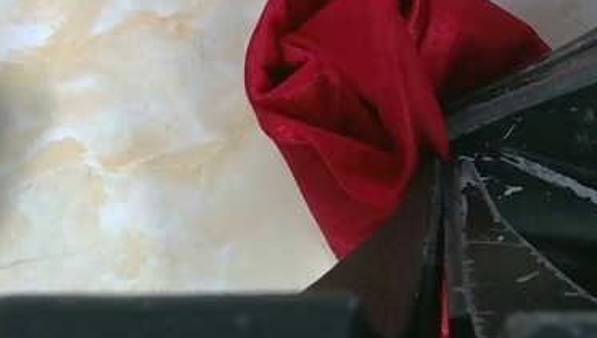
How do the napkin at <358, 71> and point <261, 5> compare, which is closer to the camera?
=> The napkin at <358, 71>, I think.
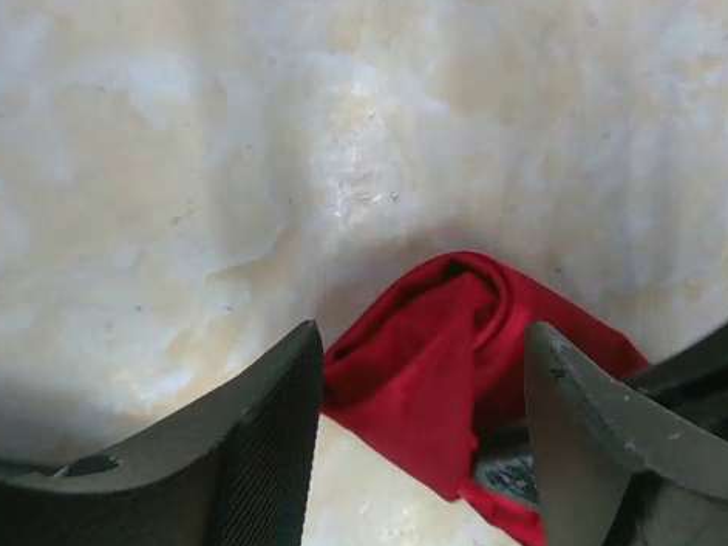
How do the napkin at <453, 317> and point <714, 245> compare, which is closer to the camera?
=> The napkin at <453, 317>, I think.
